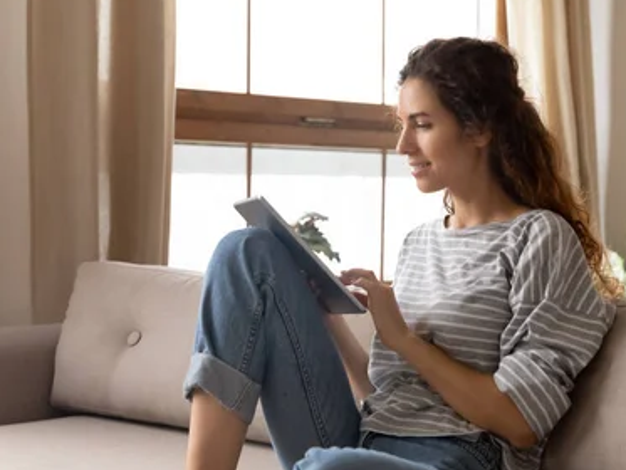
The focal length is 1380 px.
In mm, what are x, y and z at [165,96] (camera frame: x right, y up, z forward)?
(-354, 332, 3326)

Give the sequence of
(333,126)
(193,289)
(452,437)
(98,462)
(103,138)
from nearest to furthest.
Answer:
(452,437), (98,462), (193,289), (103,138), (333,126)

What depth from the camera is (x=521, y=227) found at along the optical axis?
6.68 ft

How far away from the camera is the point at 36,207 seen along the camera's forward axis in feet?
10.4

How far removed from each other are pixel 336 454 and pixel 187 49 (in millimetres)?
2171

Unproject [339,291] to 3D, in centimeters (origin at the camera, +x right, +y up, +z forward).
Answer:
(4, -8, 201)

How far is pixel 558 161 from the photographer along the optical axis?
2.16 meters

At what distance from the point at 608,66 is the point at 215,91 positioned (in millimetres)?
1618

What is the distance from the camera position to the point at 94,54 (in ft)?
10.5

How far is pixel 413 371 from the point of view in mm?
2041

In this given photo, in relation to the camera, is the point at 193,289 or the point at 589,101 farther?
the point at 589,101

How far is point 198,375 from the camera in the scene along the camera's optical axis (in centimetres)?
197

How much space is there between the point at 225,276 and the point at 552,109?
2.63 metres

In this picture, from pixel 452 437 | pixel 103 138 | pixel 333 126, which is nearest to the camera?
pixel 452 437

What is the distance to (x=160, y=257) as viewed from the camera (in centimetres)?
332

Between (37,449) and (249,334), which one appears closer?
(249,334)

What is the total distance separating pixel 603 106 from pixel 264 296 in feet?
9.84

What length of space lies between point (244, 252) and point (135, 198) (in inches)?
52.8

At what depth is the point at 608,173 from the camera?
15.5 ft

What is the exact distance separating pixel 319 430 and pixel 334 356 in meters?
0.11

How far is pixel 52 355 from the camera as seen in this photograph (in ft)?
9.49

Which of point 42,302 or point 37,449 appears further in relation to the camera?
point 42,302

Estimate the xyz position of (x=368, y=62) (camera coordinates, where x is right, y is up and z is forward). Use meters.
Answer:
(0.17, 0.53, 4.22)
